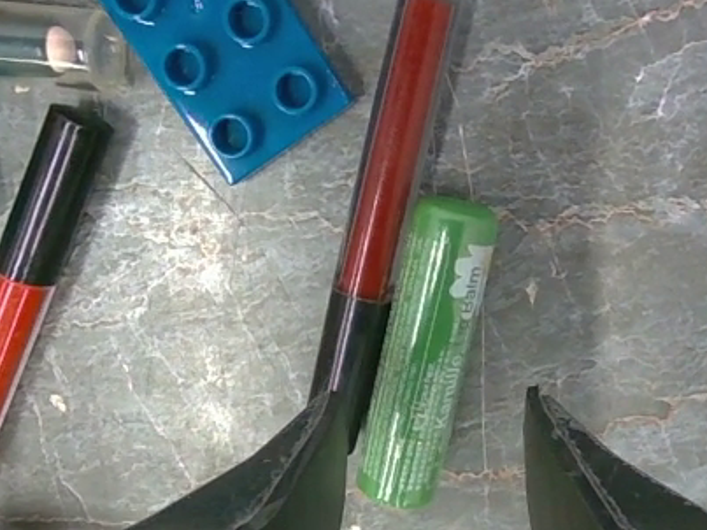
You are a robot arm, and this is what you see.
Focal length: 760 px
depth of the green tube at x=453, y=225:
15.3 cm
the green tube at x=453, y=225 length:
6.9 cm
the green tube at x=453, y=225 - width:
1.8 cm
